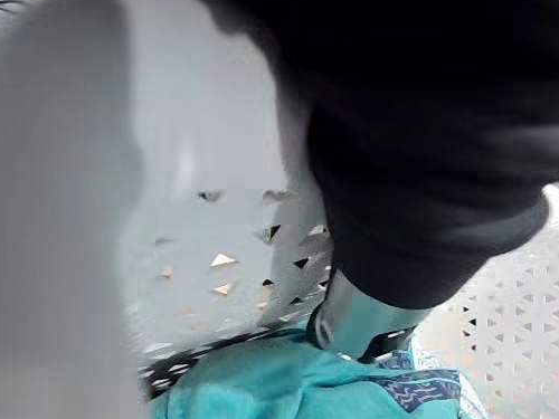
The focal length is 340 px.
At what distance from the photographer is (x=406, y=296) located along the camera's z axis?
0.08m

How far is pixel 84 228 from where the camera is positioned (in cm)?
6.7

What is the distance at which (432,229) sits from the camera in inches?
2.58

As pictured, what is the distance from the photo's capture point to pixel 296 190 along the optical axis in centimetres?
8.0

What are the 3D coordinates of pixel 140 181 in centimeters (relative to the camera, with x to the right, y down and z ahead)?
(-2.6, -0.5, 6.7)

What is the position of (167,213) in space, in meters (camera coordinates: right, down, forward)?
(-0.023, 0.001, 0.073)

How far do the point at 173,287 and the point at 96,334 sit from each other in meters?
0.02

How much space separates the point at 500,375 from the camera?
0.720ft

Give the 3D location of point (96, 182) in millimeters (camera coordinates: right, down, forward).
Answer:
(-33, -5, 65)

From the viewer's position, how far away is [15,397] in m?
0.06

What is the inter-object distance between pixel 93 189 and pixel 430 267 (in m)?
0.07

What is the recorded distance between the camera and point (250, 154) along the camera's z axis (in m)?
0.07

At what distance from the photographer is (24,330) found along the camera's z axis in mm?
67

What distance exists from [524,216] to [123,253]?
0.08m

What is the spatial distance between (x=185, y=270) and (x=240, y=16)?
5.7 cm

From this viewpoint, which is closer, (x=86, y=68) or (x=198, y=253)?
(x=86, y=68)

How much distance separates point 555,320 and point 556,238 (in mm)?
54

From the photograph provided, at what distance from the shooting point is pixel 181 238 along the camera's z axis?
0.08 meters
